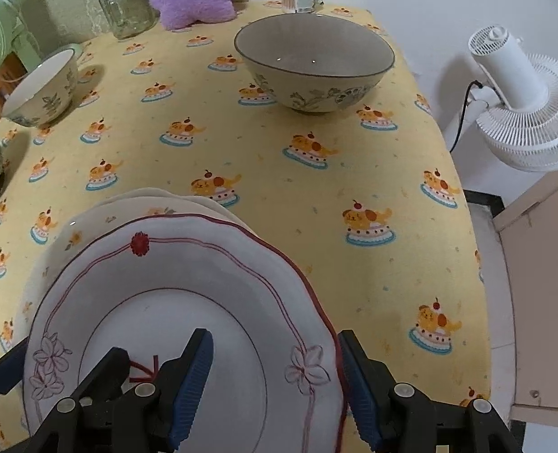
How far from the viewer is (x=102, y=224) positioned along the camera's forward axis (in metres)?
0.149

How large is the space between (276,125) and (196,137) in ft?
0.230

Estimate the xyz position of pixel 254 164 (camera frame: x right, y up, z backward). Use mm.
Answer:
(-19, 49, -215)

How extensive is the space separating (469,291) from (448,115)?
655 mm

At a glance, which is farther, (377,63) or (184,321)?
(377,63)

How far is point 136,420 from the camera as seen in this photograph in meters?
0.053

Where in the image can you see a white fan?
[532,105]

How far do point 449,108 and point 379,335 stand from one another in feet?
2.310

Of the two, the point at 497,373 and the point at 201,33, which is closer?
the point at 201,33

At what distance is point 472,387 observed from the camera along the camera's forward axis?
0.461 ft

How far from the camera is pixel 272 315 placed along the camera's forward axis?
0.109 m

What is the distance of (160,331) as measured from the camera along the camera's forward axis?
0.404 ft

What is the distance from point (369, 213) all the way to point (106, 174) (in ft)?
0.748

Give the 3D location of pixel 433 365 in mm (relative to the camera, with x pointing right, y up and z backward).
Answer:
(107, -90, -150)

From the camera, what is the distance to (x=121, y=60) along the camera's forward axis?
1.029 ft

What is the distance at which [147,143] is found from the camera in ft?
0.758

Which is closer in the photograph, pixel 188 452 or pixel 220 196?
pixel 188 452

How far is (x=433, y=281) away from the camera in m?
0.175
